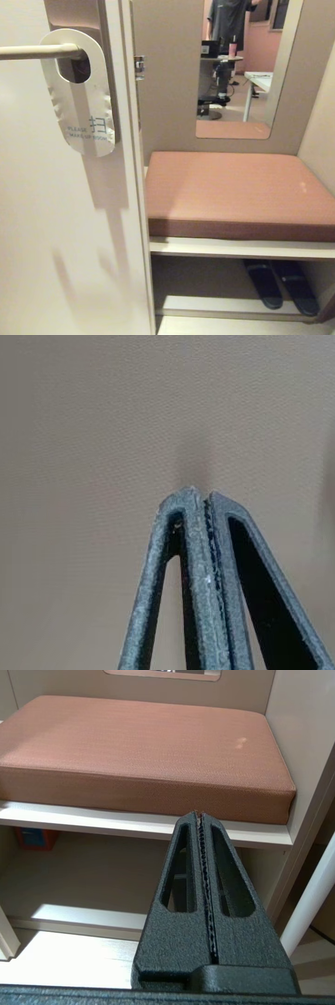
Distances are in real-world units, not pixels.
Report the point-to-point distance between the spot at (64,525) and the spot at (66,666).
19.8 cm
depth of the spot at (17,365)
42.6 cm
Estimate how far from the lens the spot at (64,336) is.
41.4 cm
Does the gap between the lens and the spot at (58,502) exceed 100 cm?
No
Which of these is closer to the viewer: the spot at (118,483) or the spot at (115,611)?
The spot at (118,483)
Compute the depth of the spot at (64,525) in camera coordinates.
51.4 cm
